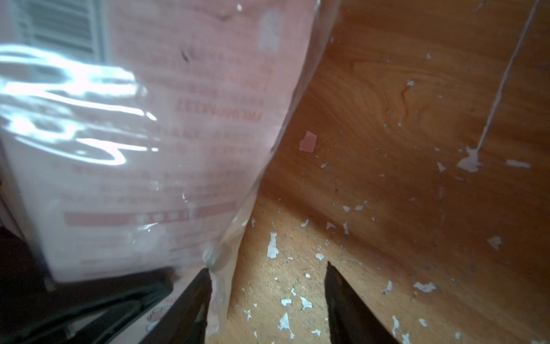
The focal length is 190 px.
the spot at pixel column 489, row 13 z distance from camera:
11.8 centimetres
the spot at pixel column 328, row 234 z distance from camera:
14.3 centimetres
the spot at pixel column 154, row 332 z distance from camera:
6.0 centimetres
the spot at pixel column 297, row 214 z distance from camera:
15.2 centimetres
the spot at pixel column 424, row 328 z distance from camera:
11.9 centimetres
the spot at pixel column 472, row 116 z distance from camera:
11.7 centimetres
